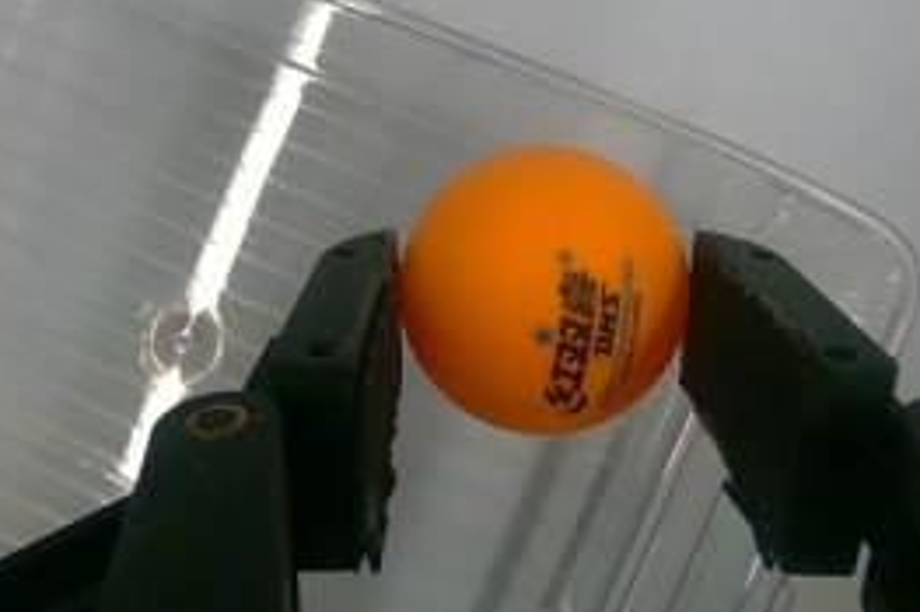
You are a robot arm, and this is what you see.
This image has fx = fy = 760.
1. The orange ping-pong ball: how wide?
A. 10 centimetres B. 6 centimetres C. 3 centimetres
C
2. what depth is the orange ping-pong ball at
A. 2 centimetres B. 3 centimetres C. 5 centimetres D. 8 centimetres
D
